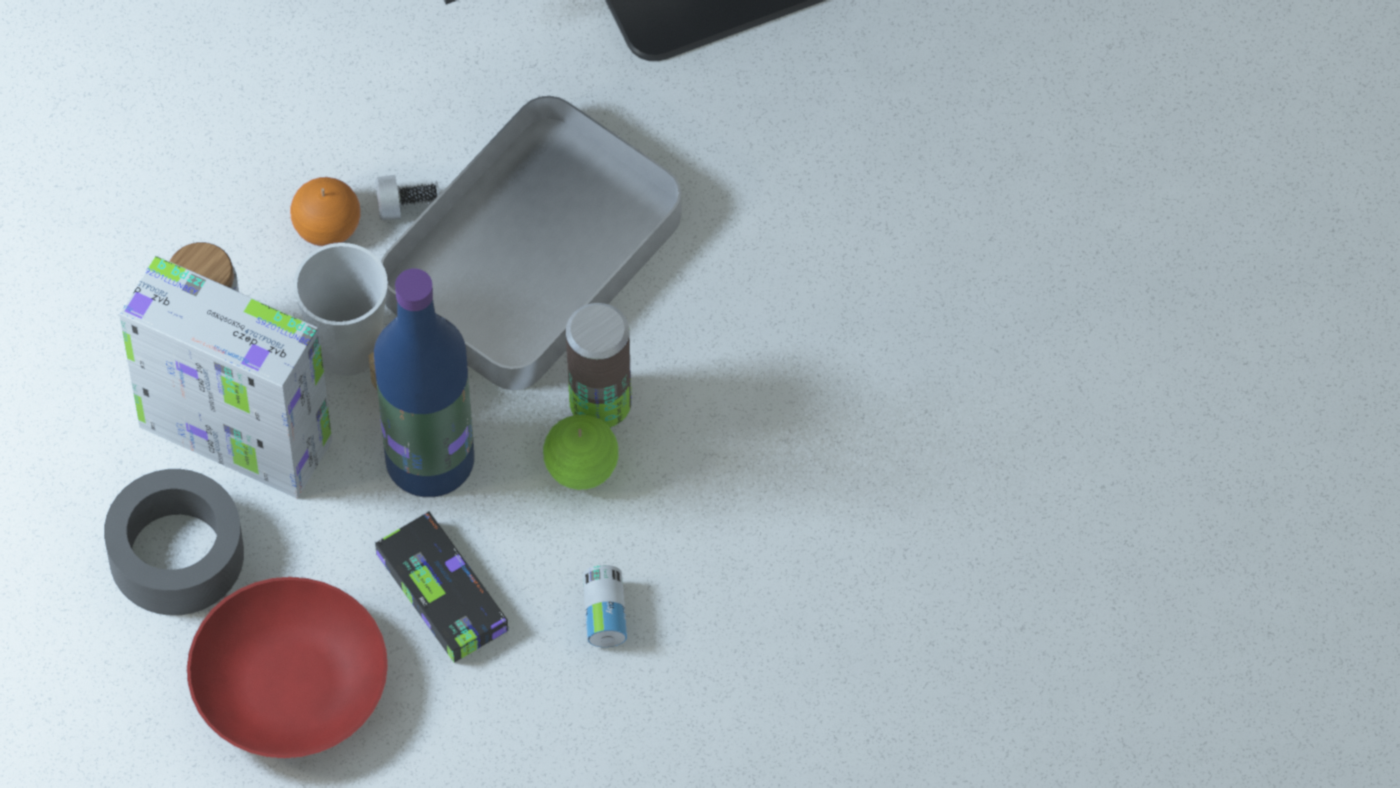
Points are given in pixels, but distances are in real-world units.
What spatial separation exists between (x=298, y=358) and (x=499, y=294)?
303 mm

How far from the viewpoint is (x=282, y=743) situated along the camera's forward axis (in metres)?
5.200

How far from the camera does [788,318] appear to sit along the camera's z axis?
17.717ft

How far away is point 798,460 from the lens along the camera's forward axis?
5.335 meters

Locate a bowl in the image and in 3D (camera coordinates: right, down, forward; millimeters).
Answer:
(287, 667), at (-343, 228, 5242)

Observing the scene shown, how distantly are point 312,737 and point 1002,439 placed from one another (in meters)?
0.642

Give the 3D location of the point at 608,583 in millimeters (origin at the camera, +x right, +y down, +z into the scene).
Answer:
(-76, 158, 5245)

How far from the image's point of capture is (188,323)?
5172mm

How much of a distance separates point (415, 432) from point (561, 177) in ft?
1.147

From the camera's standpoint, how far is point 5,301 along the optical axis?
541.2 cm

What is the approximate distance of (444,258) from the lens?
5.426 metres

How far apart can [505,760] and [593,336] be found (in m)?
0.360

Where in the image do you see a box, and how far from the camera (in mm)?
[226,376], 5179 mm

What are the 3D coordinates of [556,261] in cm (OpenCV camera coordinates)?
(-12.4, -11.4, 542.4)

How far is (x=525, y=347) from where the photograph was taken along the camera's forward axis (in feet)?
17.666

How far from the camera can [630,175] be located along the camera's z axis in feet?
17.928
